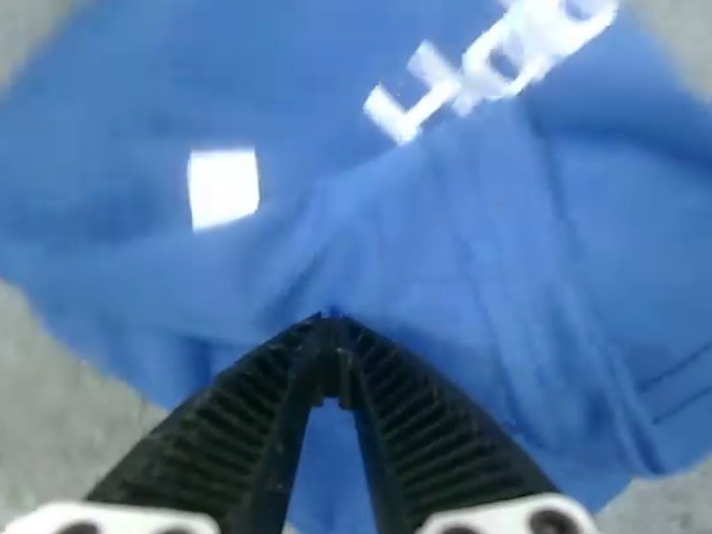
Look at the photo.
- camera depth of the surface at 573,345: 6 inches
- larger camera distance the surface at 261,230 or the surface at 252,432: the surface at 261,230
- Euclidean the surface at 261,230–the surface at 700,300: 4 inches
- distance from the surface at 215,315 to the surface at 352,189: 2 inches
